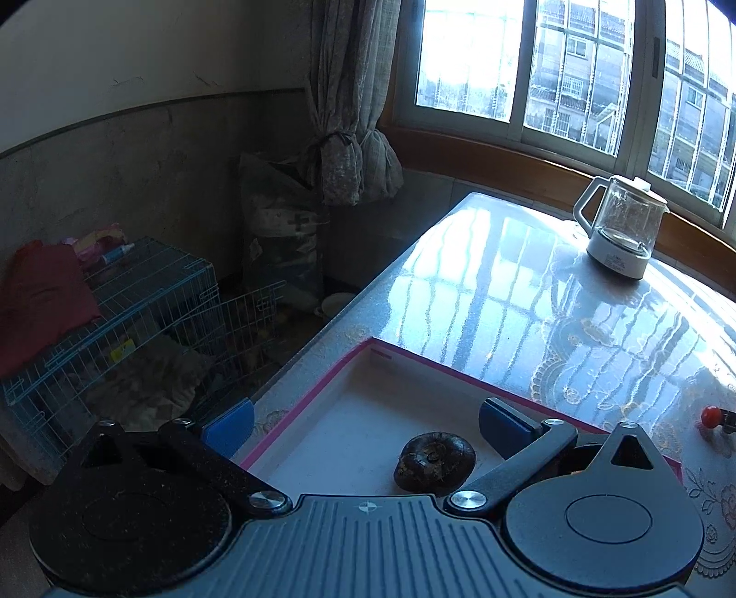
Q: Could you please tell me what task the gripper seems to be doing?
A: Possibly picking up a dark, round object
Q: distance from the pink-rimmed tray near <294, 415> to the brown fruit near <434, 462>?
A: 0.092 m.
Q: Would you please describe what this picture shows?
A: A gripper is held over a shallow box with a dark, round object in it, on a shiny table by a bright window, with a clear kettle on the table and a wire cage off to the left.
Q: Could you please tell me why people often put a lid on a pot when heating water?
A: A lid keeps heat in, so the water boils sooner.
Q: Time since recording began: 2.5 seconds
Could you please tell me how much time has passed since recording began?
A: 2.5 seconds
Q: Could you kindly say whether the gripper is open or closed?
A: Open
